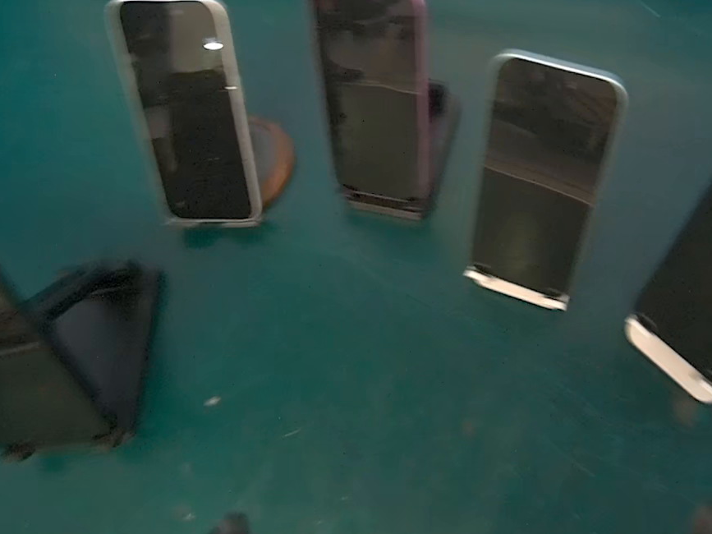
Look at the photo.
> How far away from the viewer does pixel [427, 238] sit?
About 16.5in
> Need depth of pixel [290, 421] from the camera.
About 14.9in
> Pixel [215, 427] is how far from the camera?
About 15.2in
> Under 19in from the camera, pixel [429, 397]? Answer yes or no.
Yes
> Calculate the distance from pixel [215, 427] to pixel [158, 79].
About 8.5in
> For the log: distance between pixel [119, 259] and pixel [429, 397]?
About 10.5in
